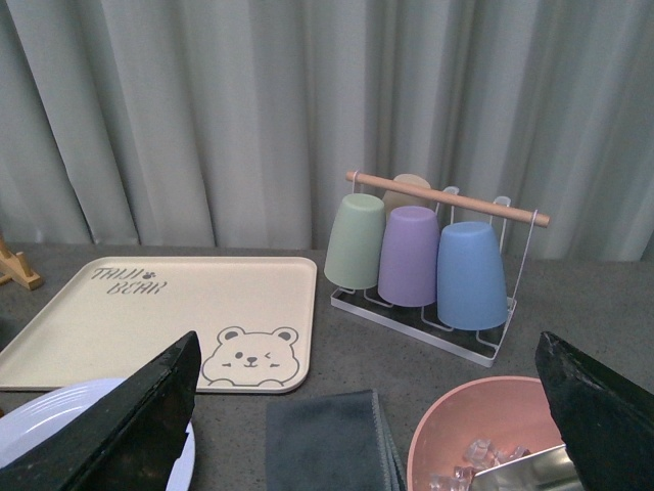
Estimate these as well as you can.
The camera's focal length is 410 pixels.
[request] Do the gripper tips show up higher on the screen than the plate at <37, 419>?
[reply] yes
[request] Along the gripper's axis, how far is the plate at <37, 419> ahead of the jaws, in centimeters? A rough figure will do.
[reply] 19 centimeters
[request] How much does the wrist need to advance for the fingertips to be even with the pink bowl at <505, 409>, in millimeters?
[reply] 154 millimeters
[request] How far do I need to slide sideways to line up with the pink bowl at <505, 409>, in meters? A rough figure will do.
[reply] right: 0.14 meters
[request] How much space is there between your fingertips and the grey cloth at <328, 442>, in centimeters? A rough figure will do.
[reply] 32 centimeters
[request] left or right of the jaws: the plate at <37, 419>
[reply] left
